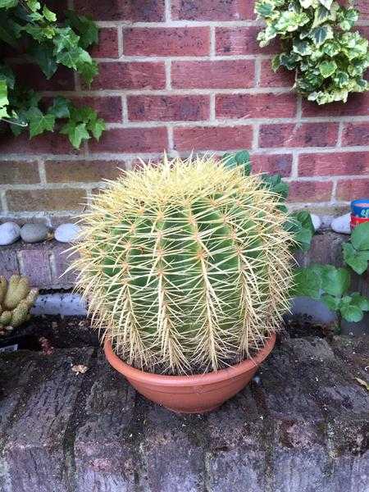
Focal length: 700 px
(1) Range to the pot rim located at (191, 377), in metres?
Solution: 1.252 m
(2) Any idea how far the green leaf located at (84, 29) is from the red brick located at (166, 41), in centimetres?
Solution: 19.7 cm
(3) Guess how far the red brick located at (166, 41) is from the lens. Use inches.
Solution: 64.8 in
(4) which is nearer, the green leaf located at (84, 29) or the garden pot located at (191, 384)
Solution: The garden pot
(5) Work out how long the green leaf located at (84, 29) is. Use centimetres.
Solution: 9.5 cm
